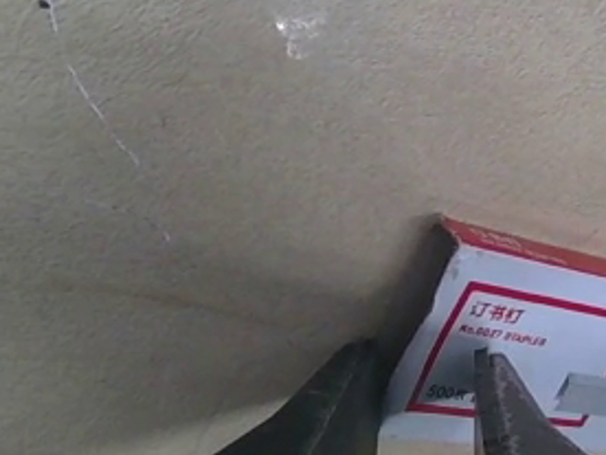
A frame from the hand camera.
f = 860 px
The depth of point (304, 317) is 5.6 inches.
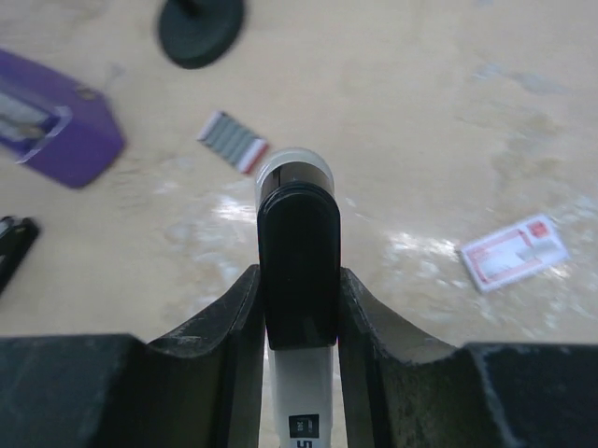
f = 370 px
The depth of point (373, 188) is 13.0 inches.
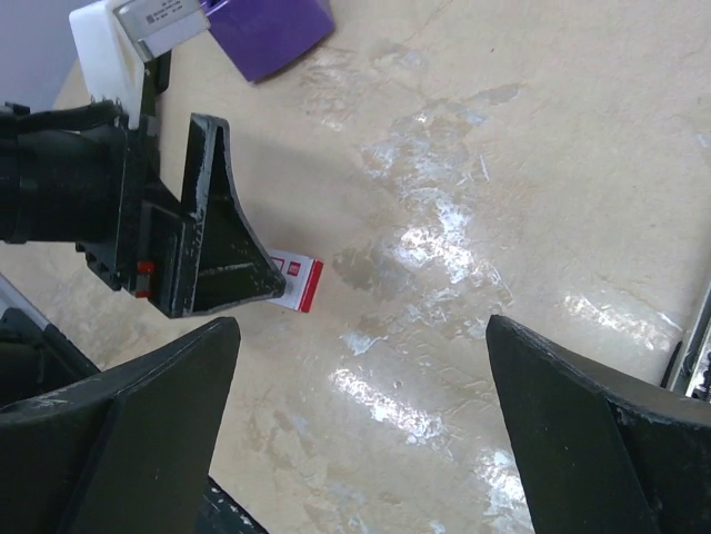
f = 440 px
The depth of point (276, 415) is 12.1 inches.
